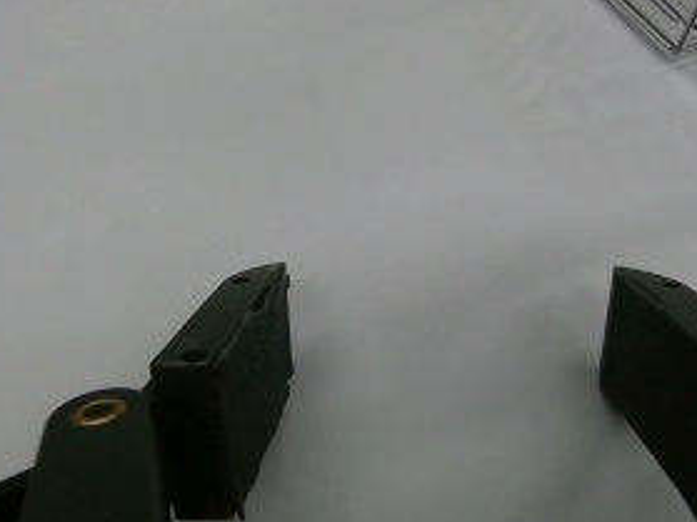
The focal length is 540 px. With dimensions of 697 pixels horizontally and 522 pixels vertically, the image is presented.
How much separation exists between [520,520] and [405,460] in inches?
0.95

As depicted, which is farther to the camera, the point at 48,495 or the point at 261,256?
the point at 261,256

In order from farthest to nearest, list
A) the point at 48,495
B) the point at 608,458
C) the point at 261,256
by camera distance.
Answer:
the point at 261,256
the point at 608,458
the point at 48,495

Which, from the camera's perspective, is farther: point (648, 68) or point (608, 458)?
point (648, 68)

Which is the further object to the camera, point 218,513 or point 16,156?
point 16,156

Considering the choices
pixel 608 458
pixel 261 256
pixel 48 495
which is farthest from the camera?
pixel 261 256

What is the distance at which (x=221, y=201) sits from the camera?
0.141m

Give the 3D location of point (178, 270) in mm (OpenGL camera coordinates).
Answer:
(-40, -2, -133)

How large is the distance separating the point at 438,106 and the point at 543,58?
0.036 metres

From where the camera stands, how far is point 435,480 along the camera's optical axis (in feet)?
0.338

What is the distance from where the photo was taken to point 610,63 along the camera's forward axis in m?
0.155

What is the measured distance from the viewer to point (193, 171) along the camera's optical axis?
14.7 cm

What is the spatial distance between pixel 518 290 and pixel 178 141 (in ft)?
0.326

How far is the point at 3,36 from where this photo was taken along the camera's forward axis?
18.5cm

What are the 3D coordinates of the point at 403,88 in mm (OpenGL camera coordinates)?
(16, 49, -153)

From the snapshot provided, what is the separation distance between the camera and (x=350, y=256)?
130 mm

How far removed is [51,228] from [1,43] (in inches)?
3.20

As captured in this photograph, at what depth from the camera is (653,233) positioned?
0.409 feet

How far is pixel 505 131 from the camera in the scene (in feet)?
0.476

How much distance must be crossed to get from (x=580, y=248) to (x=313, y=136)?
7.6 cm

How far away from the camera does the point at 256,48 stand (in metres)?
0.167

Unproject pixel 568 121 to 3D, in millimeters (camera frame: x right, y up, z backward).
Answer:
(61, 39, -145)

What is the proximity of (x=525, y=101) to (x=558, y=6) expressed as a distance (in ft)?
0.136
